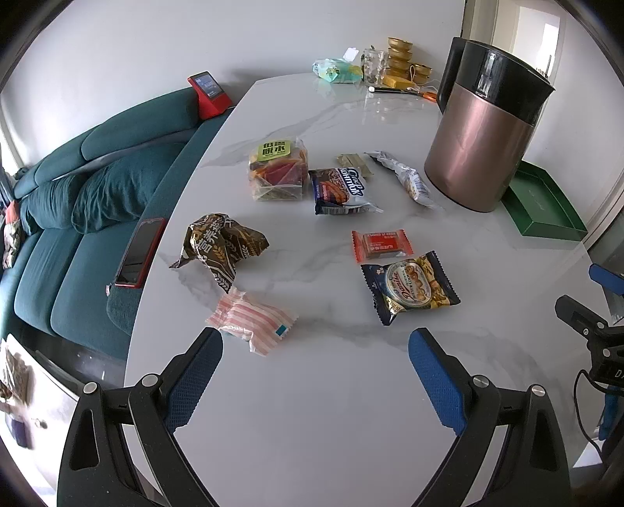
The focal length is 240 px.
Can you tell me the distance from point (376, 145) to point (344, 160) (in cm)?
10.5

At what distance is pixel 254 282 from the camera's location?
228mm

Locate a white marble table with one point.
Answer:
(332,410)

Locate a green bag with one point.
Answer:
(337, 70)

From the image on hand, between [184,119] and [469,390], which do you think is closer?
[469,390]

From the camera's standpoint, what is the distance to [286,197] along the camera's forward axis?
0.915 feet

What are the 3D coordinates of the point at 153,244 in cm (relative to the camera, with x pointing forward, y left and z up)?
(38.8, 31.1, 3.5)

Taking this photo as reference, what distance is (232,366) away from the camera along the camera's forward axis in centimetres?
18.3

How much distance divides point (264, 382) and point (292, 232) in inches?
6.22

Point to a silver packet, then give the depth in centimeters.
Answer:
(406,181), 29.7 centimeters

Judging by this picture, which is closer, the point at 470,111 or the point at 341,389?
the point at 341,389

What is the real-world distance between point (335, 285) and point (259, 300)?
7.3 centimetres

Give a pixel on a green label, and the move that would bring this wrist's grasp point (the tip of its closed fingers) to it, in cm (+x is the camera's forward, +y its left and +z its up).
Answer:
[273,151], offset (12.4, 4.6, 16.4)

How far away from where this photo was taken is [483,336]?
0.638 feet

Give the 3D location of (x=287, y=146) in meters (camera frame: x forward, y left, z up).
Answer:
(0.257, 0.031, 0.136)

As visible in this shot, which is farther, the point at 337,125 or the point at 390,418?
the point at 337,125

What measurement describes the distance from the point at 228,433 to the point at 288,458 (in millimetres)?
52

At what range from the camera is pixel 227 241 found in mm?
211

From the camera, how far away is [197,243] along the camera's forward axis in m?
0.190

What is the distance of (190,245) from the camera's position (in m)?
0.200

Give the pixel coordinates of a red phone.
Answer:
(141, 252)

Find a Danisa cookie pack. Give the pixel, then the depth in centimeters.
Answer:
(410, 287), 20.4 centimeters

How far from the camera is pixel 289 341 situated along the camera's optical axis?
19.7cm
